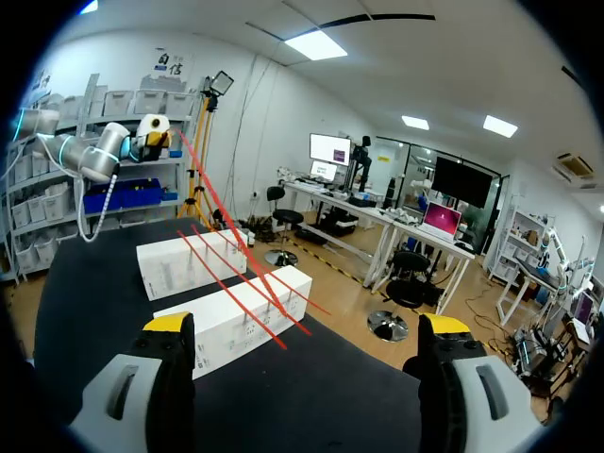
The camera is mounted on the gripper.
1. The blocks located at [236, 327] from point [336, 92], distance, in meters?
4.259 meters
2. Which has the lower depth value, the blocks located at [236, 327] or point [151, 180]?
The blocks located at [236, 327]
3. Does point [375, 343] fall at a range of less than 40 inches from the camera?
No
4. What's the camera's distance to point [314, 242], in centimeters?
279.3 centimeters
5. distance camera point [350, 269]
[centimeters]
224.3 centimeters
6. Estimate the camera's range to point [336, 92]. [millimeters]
3268 millimeters
